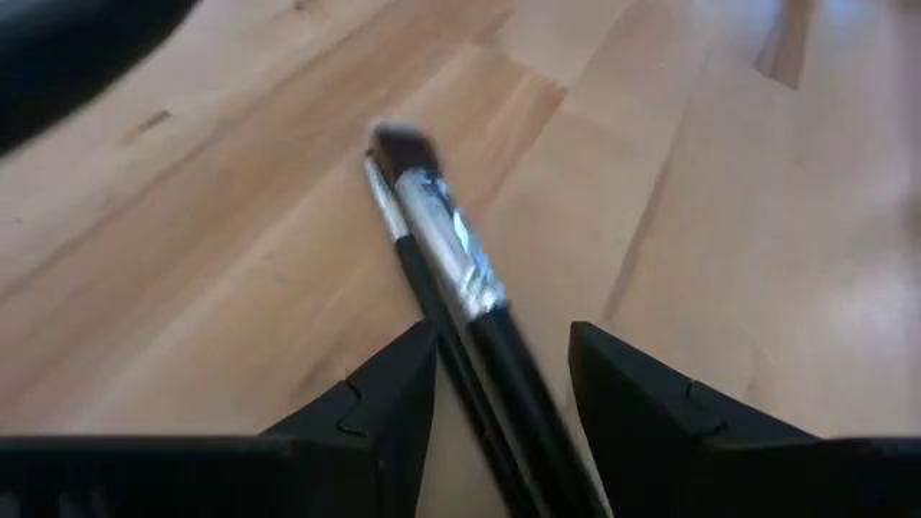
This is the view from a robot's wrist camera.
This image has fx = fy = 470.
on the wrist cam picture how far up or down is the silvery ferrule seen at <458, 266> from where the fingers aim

Nudge it 0.014 m up.

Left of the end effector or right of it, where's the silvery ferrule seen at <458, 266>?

Left.

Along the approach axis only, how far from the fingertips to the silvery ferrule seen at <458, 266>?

Still 0.016 m.

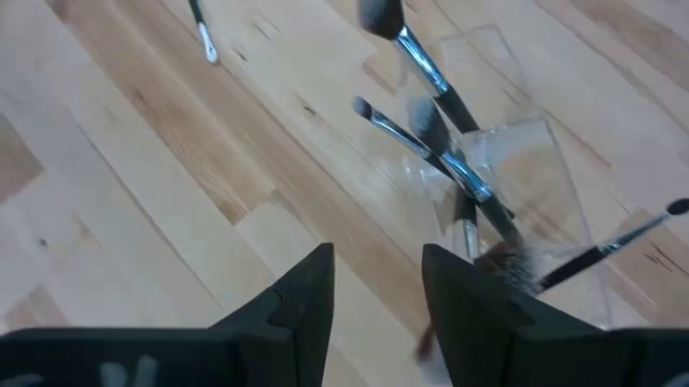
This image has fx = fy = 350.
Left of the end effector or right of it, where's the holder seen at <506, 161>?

Right.

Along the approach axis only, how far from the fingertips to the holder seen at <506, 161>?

Still 0.145 m.

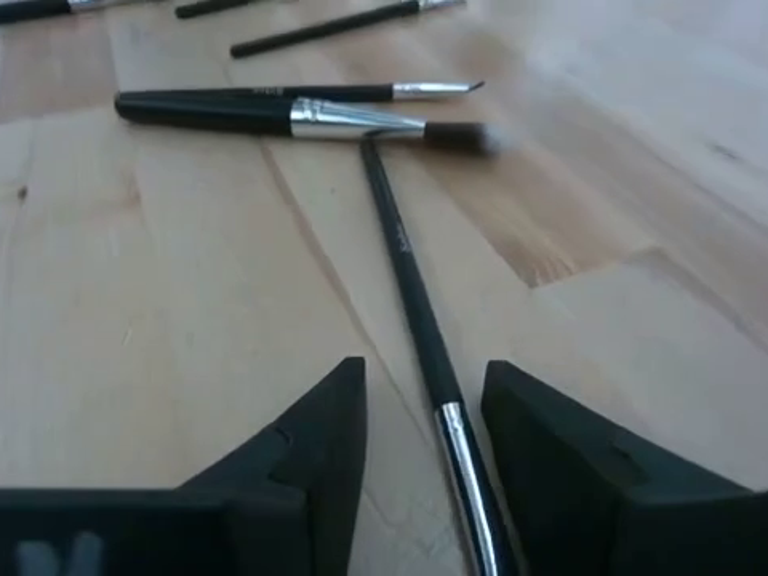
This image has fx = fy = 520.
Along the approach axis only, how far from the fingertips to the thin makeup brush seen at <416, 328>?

Still 0.023 m.

